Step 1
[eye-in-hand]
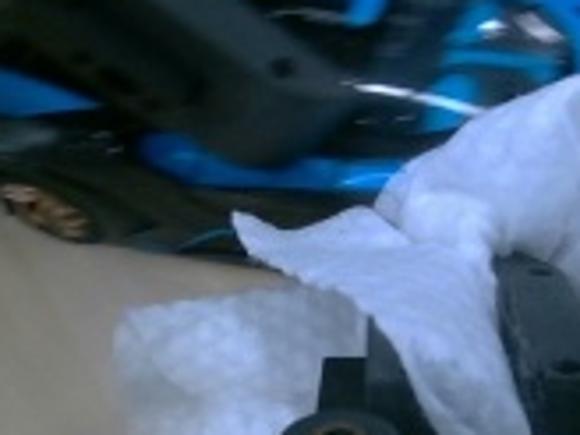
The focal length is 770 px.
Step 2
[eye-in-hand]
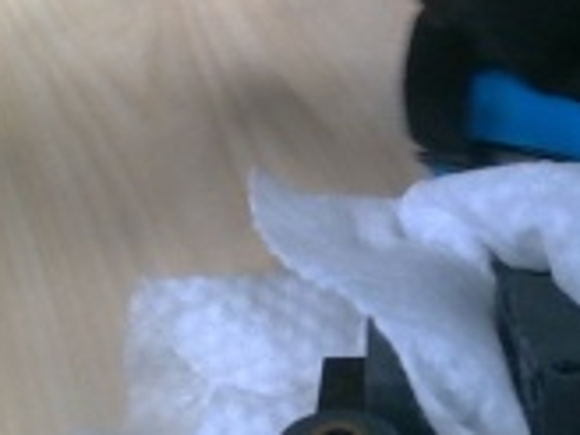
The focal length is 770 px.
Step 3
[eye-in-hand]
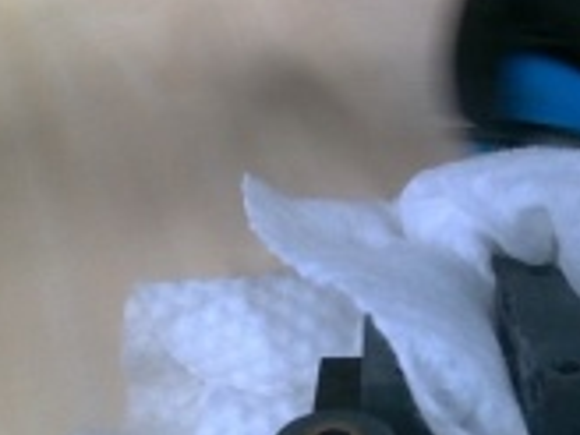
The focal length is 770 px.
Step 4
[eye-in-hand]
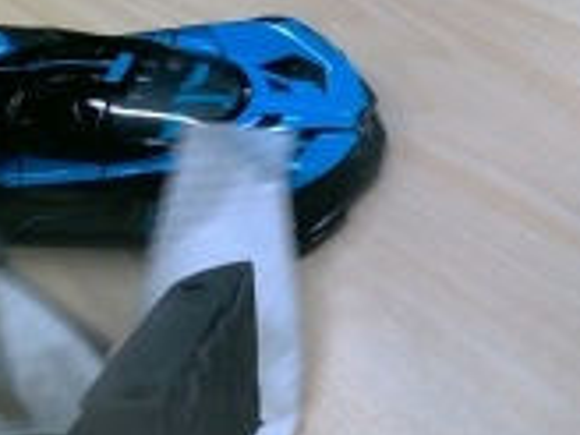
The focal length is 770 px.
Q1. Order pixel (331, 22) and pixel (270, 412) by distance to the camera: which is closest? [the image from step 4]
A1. Pixel (270, 412).

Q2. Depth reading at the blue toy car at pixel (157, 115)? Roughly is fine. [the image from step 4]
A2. 21 cm.

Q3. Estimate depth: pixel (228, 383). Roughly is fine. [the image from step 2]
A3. 11 cm.

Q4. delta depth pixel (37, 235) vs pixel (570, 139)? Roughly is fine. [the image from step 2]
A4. 8 cm.

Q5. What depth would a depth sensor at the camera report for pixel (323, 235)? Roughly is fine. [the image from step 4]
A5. 20 cm.

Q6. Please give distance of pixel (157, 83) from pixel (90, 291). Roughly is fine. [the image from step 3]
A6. 5 cm.

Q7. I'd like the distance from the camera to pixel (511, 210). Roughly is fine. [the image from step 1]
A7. 9 cm.

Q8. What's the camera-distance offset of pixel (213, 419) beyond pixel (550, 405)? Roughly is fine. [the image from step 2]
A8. 4 cm.

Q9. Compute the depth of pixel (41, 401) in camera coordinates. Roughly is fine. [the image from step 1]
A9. 14 cm.

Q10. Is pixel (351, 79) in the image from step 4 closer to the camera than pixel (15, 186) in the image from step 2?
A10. No.

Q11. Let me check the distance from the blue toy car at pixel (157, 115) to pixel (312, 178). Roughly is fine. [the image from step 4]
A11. 5 cm.

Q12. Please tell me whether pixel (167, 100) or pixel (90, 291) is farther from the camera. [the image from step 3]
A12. Pixel (167, 100).

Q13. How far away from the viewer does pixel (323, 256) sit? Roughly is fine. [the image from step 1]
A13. 9 cm.

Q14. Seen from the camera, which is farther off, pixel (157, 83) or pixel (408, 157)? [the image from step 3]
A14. Pixel (157, 83).

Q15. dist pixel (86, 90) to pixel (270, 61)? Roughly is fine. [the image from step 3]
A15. 5 cm.

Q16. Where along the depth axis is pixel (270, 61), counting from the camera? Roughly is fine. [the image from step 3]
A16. 17 cm.

